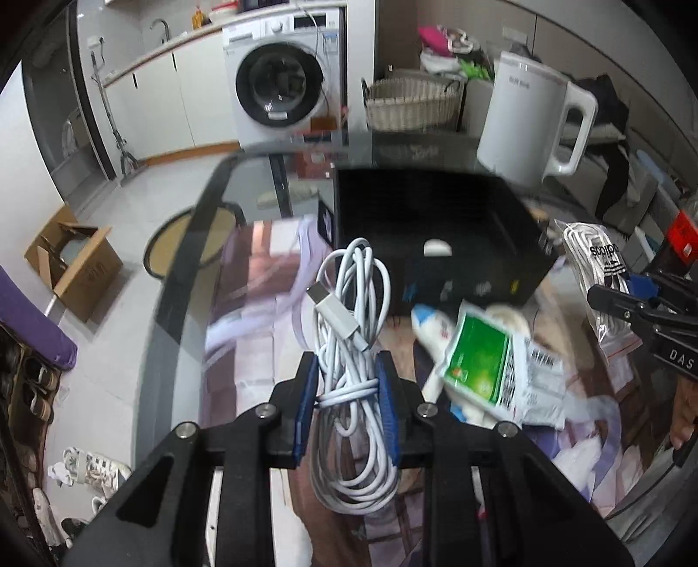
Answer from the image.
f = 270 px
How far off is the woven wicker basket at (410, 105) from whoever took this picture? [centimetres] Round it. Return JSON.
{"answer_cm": 85}

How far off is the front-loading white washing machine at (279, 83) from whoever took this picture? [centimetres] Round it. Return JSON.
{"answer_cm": 103}

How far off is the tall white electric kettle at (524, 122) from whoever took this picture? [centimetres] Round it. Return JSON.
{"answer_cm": 29}

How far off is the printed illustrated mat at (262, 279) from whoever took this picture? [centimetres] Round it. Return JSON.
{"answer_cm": 24}

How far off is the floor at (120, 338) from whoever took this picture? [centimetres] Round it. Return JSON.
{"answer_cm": 67}

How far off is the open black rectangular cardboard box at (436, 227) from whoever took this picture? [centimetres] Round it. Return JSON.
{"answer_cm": 27}

